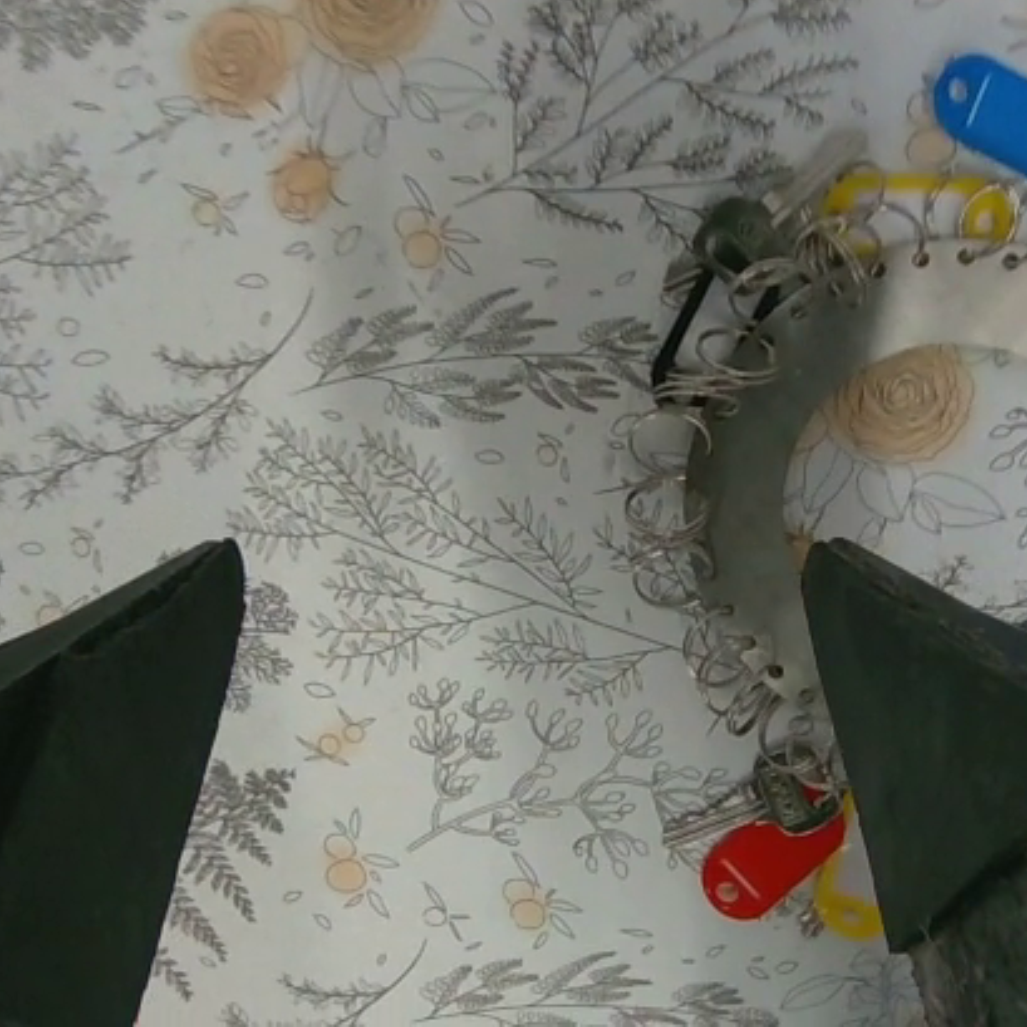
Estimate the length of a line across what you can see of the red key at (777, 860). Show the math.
Physical size ≈ 2.3 cm
Edges: (746, 824), (797, 883)
Apparent size = √((797 − 746)² + (883 − 824)²) = 78 px
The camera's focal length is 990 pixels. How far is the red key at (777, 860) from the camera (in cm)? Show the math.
Depth = focal length × physical size / apparent size = 990 × 2.3 / 78 = 29.2 cm
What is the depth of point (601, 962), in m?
0.299
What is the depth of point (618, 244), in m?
0.270
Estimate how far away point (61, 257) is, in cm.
28.7
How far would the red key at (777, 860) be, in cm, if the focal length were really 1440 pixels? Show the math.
Depth = focal length × physical size / apparent size = 1440 × 2.3 / 78 = 42.5 cm
